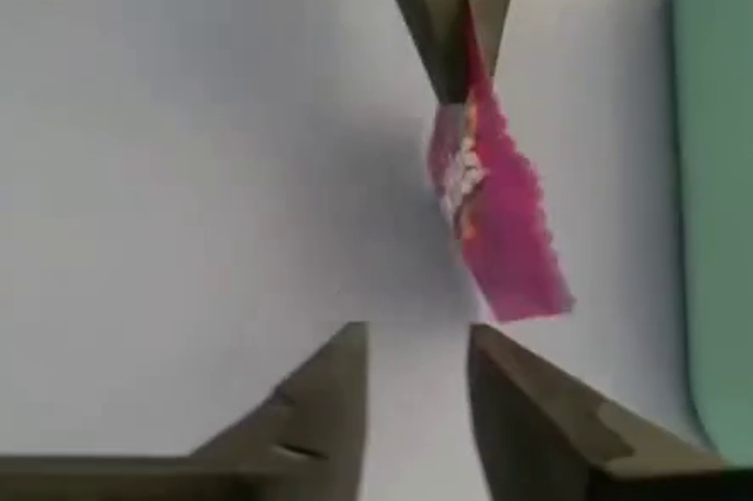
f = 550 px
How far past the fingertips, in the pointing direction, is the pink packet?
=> 0.7 cm
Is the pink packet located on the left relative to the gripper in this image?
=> No
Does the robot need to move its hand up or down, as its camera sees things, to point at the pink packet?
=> Up
